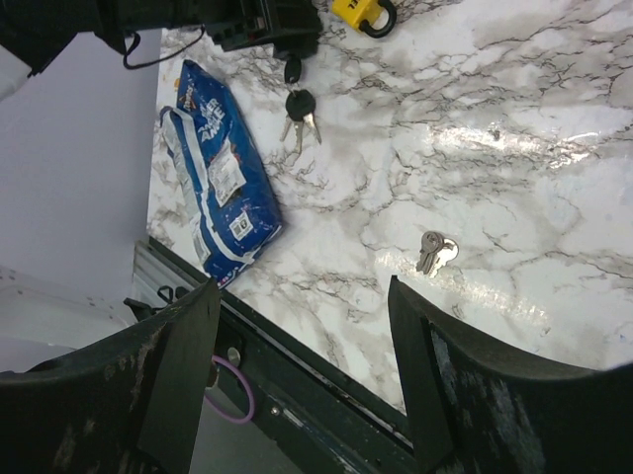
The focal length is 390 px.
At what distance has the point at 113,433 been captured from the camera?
0.071 m

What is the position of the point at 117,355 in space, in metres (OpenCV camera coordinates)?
(-0.042, 0.024, 0.080)

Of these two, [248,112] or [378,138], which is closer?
[378,138]

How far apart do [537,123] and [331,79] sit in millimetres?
216

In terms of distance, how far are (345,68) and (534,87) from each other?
0.189m

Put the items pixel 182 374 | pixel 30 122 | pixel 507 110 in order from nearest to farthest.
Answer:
1. pixel 182 374
2. pixel 507 110
3. pixel 30 122

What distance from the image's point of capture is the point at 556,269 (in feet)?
0.934

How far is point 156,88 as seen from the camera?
2.359ft

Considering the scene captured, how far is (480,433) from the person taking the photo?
65 millimetres

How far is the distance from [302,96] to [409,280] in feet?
0.777

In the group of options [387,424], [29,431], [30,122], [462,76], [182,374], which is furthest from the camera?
[30,122]

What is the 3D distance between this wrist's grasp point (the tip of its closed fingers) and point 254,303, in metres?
0.403

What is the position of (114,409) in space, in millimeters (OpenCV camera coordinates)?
(-38, 32, 72)

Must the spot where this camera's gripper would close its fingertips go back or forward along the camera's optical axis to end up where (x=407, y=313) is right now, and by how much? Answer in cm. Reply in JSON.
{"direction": "back", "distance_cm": 3.4}

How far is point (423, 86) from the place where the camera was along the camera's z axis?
34.6 cm

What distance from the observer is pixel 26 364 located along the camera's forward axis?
712mm

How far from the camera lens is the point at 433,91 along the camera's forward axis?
0.341 meters

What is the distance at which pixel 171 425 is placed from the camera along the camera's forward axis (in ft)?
0.321

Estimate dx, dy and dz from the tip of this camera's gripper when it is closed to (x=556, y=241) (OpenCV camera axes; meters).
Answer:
(0.181, -0.018, 0.134)

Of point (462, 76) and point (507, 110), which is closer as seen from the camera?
point (507, 110)

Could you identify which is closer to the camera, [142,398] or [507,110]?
[142,398]

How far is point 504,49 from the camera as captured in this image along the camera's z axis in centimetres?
29.9

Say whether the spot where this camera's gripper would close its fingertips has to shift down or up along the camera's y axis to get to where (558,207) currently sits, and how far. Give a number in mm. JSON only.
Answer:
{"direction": "up", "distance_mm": 42}

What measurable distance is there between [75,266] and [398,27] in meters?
0.690

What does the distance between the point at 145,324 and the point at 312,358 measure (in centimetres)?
39.2

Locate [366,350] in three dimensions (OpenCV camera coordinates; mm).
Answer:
(50, 117, 410)

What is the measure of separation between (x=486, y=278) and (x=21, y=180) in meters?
0.702
